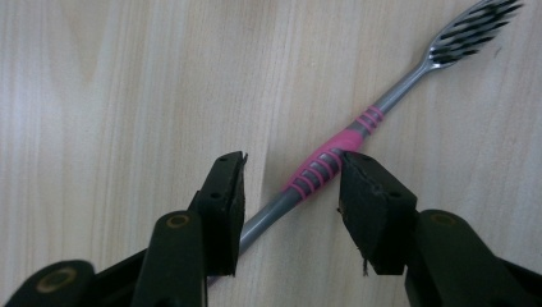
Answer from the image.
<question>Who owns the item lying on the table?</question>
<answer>Can't tell from the photo.</answer>
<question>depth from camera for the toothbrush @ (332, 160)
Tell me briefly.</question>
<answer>Approximately 4.5 inches.</answer>
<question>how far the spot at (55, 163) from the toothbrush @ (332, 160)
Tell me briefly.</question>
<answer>I'd say 5.9 inches.</answer>
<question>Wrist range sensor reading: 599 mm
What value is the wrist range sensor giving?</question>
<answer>The wrist range sensor reads 599 mm.</answer>
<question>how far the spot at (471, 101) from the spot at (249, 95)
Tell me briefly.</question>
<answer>Around 3.6 inches, point to point.</answer>
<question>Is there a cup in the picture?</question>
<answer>No, there is no cup in view.</answer>
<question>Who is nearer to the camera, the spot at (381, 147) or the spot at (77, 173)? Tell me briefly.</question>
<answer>Pretty sure it's the spot at (381, 147).</answer>
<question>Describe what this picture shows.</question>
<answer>A grey and pink toothbrush lies diagonally on a pale wood-grain surface, between the two black fingers of a gripper.</answer>
